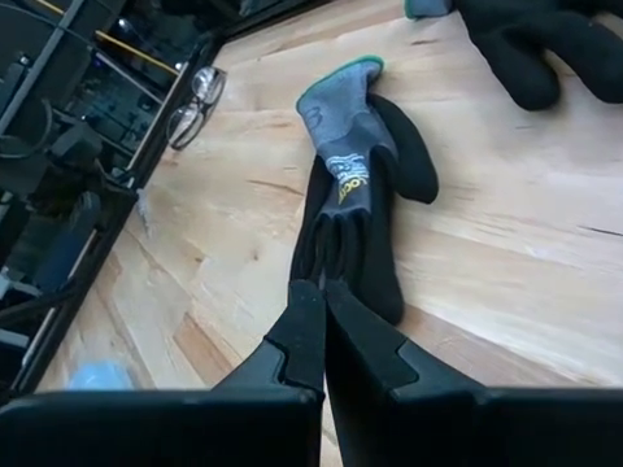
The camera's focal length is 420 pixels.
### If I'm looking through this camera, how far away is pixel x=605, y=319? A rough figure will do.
0.17 m

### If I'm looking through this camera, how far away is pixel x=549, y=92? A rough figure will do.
0.22 m

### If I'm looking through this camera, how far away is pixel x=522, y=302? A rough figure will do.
0.19 m

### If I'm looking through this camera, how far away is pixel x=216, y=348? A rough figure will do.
0.35 m

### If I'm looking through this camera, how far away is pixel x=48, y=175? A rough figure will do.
0.50 m

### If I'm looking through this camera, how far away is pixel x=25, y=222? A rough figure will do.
0.94 m

